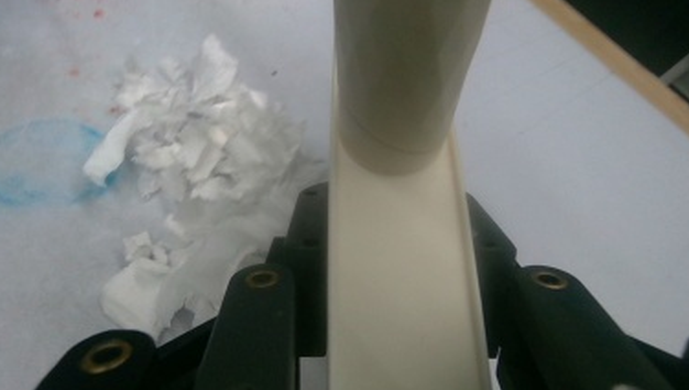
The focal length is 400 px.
Point (468, 304) vs point (541, 147), which is nearer the lens? -> Point (468, 304).
Under 10 cm from the camera, point (131, 306)? (yes/no) -> No.
What is the distance between the camera and point (151, 4)? Report lengths in centimeters. -> 23.0 cm.
Does point (440, 238) sit beyond the 5 cm mark from the camera? (yes/no) -> Yes.
Pick the farther one: point (460, 381) or point (622, 270). -> Point (622, 270).
